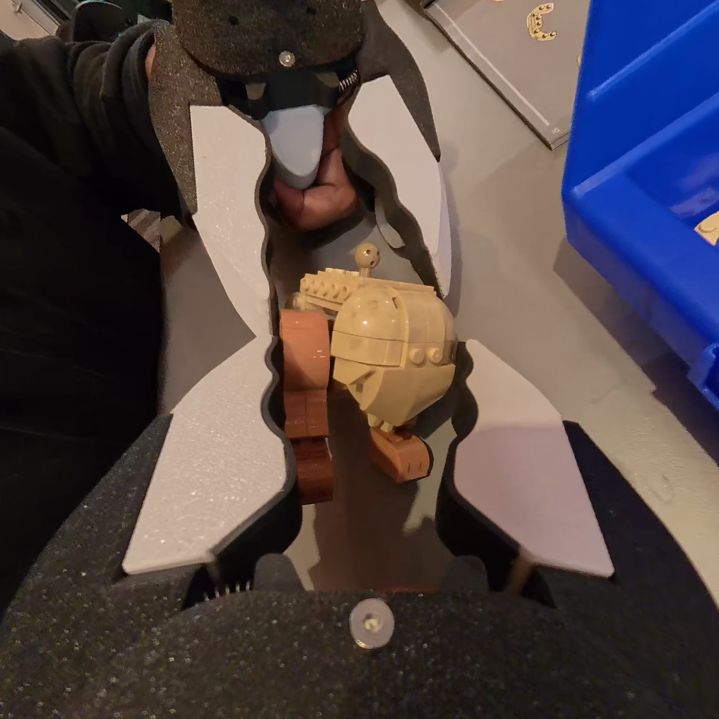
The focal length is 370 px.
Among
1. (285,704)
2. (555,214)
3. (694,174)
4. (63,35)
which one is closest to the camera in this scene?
(285,704)

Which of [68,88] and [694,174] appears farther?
[68,88]

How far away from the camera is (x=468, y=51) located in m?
0.24

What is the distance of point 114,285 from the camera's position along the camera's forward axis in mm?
290

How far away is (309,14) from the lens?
0.15 m

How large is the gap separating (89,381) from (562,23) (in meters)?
0.35

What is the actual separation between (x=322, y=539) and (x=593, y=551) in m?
0.14

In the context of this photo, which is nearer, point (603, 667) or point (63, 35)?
point (603, 667)

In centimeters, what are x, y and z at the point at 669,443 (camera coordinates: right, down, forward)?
(10.4, 2.8, 12.0)

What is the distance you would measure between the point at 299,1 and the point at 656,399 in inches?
7.83

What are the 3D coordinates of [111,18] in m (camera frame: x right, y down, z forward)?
(-0.330, -0.455, 0.518)

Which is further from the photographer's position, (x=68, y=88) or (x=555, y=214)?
(x=68, y=88)

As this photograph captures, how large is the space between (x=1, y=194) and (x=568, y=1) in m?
0.36

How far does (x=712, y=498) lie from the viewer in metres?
0.11

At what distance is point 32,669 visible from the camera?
0.05 meters

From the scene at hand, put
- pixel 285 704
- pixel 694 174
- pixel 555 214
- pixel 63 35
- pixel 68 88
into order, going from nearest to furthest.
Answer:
pixel 285 704, pixel 694 174, pixel 555 214, pixel 68 88, pixel 63 35

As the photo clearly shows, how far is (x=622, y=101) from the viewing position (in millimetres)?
96

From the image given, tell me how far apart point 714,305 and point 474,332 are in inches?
3.58

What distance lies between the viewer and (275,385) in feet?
0.33

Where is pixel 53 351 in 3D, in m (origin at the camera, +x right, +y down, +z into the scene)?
(-0.184, -0.004, 0.231)

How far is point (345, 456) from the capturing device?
0.599ft

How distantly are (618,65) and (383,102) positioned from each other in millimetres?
89

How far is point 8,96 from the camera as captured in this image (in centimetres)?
26.5
